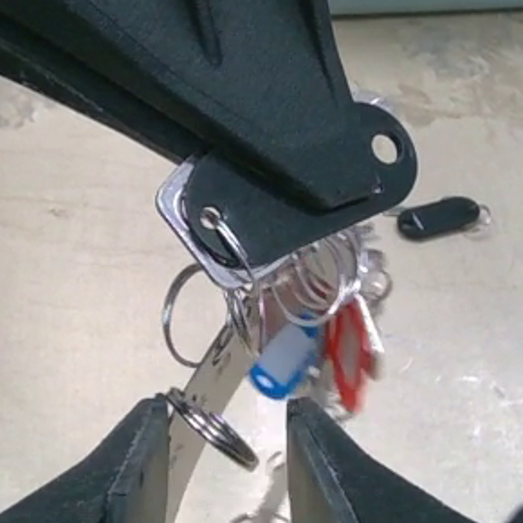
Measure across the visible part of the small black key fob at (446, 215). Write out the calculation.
True size ≈ 5.3 cm
Edge pixels: (397, 229), (482, 206)
Apparent size = √((482 - 397)² + (229 - 206)²) = 88 px
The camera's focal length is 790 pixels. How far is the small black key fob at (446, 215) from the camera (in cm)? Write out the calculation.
Depth = focal length · true size / apparent size = 790 · 5.3 / 88 = 47.6 cm
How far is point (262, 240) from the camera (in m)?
0.137
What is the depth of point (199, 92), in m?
0.129
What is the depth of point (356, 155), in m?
0.140
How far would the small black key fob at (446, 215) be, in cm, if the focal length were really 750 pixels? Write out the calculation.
Depth = focal length · true size / apparent size = 750 · 5.3 / 88 = 45.2 cm
